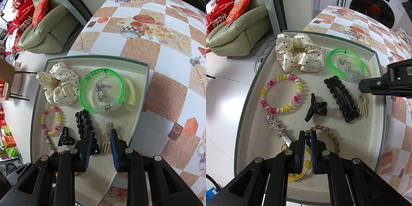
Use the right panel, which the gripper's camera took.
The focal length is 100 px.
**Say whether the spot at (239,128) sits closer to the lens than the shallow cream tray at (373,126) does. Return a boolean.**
true

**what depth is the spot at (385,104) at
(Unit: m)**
about 0.123 meters

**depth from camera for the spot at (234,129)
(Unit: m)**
about 0.674 meters

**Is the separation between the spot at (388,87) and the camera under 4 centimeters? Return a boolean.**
false

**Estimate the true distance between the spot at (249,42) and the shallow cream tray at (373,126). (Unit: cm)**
about 99.3 centimeters

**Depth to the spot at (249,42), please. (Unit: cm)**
about 62.4 centimeters

